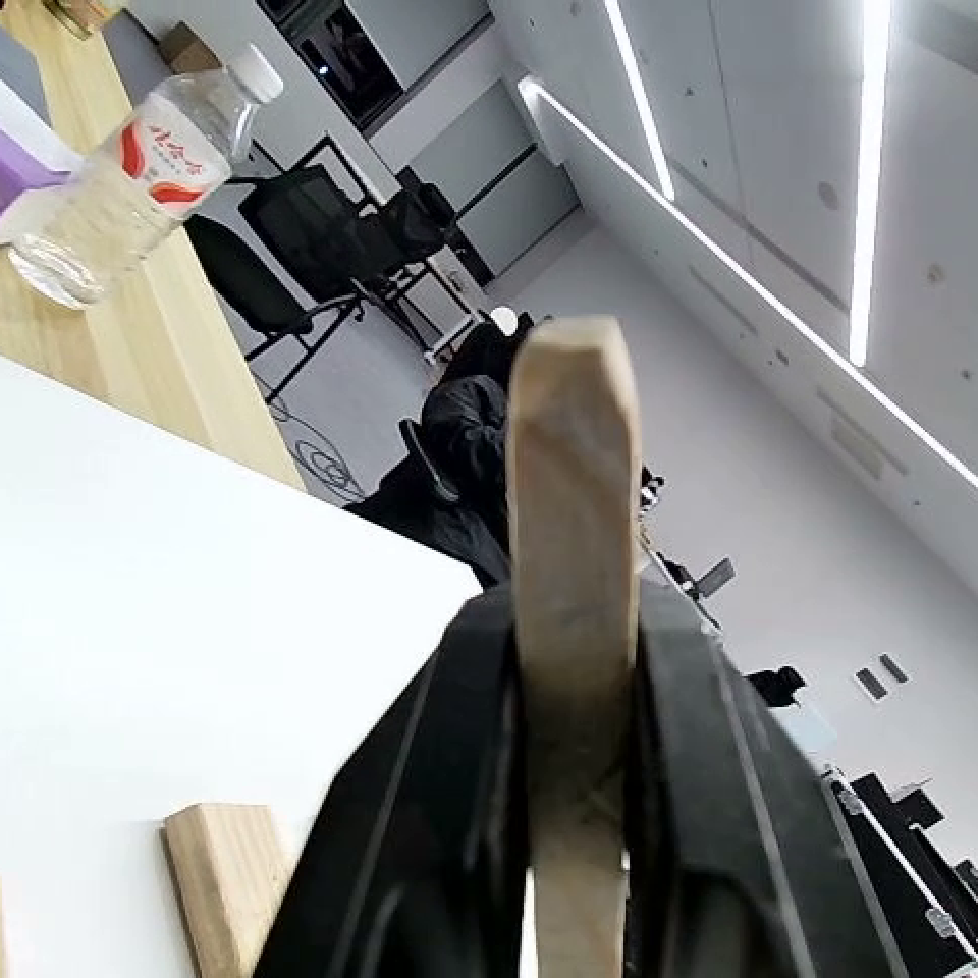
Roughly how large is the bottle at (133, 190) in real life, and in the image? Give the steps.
Actual size ~ 22.7 cm
Edges: (36, 288), (265, 59)
Size in the image = sqrt((265 - 36)**2 + (288 - 59)**2) = 324 px
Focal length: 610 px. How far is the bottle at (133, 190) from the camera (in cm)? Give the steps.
Distance = focal length * actual size / size in the image = 610 * 22.7 / 324 = 42.7 cm
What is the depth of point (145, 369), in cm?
48.7
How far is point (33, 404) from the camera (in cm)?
34.2
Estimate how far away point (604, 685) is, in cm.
6.9
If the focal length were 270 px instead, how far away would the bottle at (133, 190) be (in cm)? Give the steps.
Distance = focal length * actual size / size in the image = 270 * 22.7 / 324 = 18.9 cm
